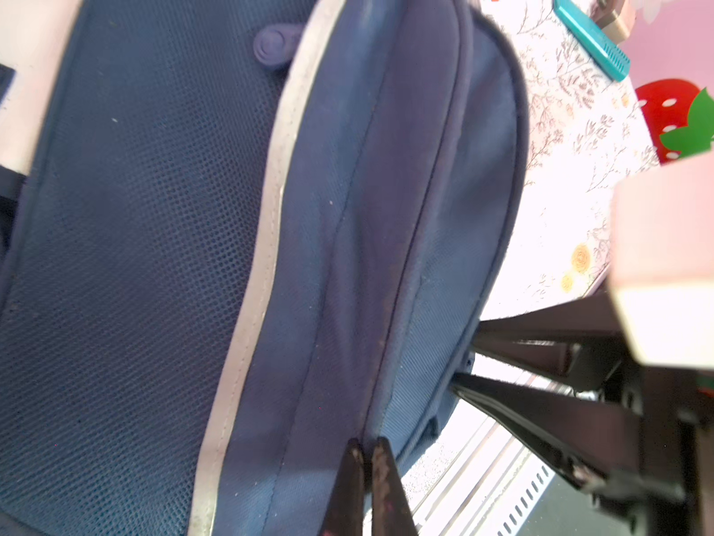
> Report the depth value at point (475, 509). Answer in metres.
~0.311 m.
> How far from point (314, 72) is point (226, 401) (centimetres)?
~11.1 cm.
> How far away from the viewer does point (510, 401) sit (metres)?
~0.118 m.
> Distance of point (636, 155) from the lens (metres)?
~0.432 m.
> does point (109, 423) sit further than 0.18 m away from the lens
No.
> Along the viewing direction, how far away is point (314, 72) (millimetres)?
~100 mm.
